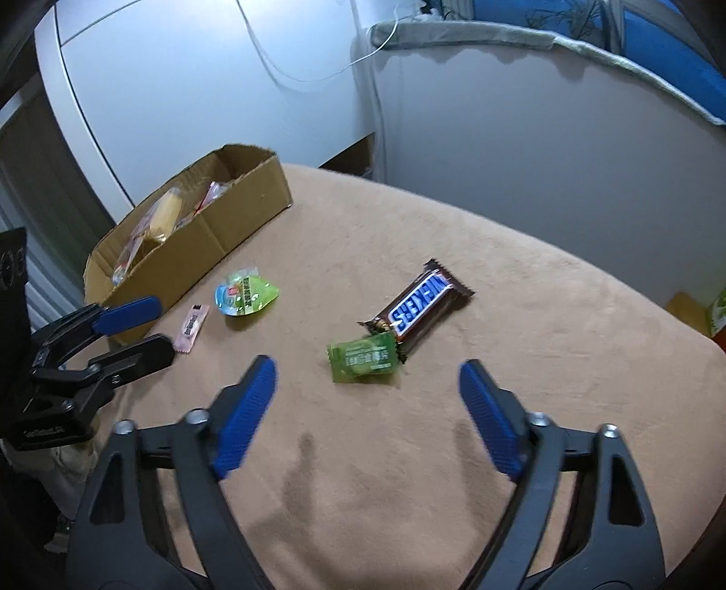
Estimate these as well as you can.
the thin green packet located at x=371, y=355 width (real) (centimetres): 2.2
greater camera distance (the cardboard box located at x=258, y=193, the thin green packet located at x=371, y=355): cardboard box
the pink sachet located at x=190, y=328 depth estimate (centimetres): 21.0
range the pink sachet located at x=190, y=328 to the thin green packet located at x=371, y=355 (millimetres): 165
